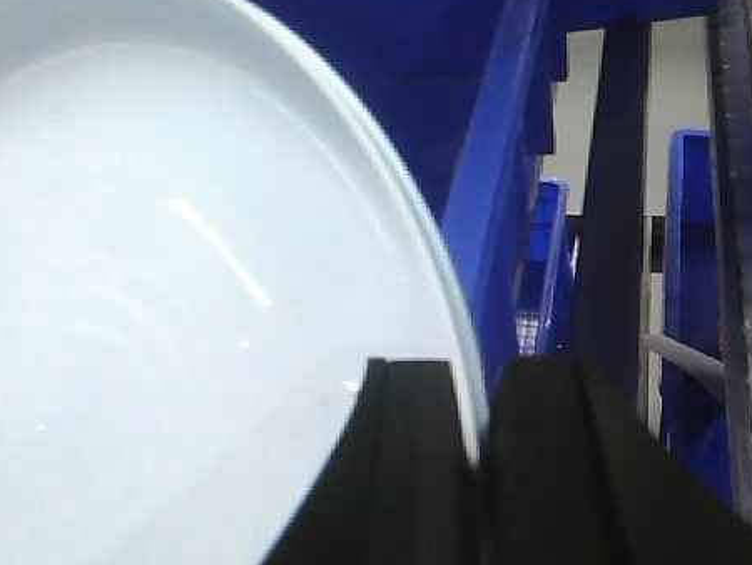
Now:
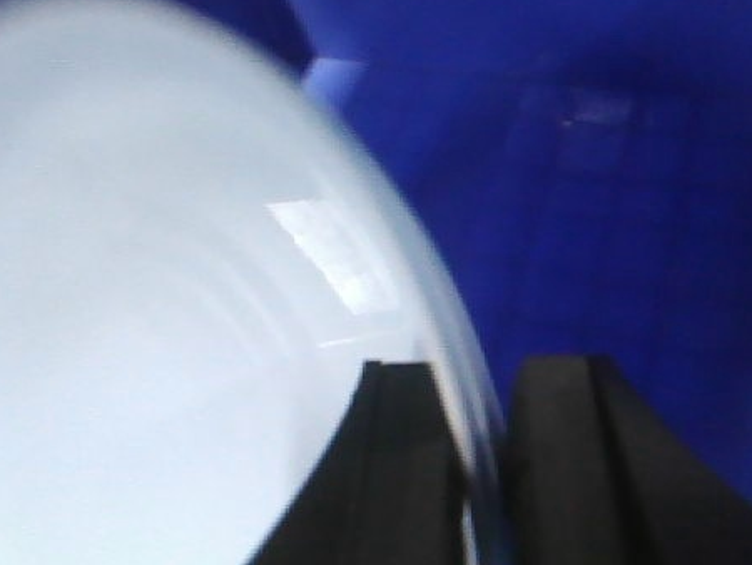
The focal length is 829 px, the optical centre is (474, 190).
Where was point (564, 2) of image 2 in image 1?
[389, 9]
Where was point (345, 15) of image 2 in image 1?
hidden
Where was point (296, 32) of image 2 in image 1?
hidden
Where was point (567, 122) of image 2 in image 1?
[402, 92]
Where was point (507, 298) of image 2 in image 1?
hidden
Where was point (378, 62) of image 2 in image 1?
hidden
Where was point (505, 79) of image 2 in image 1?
[361, 69]
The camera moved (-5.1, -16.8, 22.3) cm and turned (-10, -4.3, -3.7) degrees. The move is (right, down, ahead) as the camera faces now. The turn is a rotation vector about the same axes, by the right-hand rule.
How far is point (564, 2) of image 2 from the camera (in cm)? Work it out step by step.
Match in image 1: (389, 9)
Lens distortion: small
With the camera's turn undone = (389, 9) rotated by (10, 4.3, 3.7) degrees = (466, -152)
Parallax in y = -152 - 2 = -154 px
Pixels from centre = -152 - 190 = -342 px
Depth = (focal length * move down - pixels from centre * move ahead) / parallax = (829 * (-16.8) - (-342) * 22.3) / (-154) = (-13927.2 - (-7626.6)) / (-154) = -6300.6 / (-154) = 40.9 cm
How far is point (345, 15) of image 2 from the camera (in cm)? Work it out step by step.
Match in image 1: hidden, so can't triangulate
Depth ~ 47.2 cm
